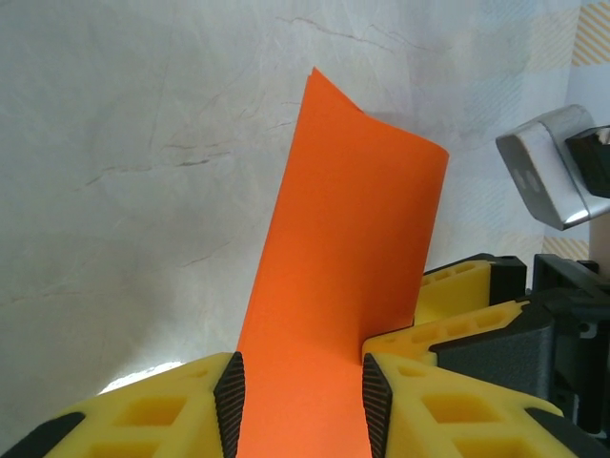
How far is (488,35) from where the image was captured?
0.845ft

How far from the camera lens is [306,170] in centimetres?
13.5

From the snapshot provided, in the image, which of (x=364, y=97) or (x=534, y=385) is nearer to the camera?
(x=534, y=385)

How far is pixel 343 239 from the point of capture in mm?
152

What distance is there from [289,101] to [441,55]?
0.420 feet

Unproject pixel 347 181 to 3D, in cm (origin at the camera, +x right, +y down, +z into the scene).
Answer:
(1.9, -1.9, 15.0)

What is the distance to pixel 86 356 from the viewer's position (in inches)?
3.41

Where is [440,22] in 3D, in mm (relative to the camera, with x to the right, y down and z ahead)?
(76, -112, 200)

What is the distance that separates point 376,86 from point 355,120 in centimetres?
2.4

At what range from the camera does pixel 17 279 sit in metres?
0.075

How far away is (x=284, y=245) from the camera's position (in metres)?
0.132

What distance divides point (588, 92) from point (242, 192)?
63.7cm

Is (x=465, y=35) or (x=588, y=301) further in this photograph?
(x=465, y=35)

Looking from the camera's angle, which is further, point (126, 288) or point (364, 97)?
point (364, 97)

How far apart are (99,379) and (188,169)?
0.056m

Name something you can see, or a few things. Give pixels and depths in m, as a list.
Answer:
- table (114, 143): 0.085 m

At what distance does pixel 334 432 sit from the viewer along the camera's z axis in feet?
0.526

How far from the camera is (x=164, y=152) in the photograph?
0.308 ft
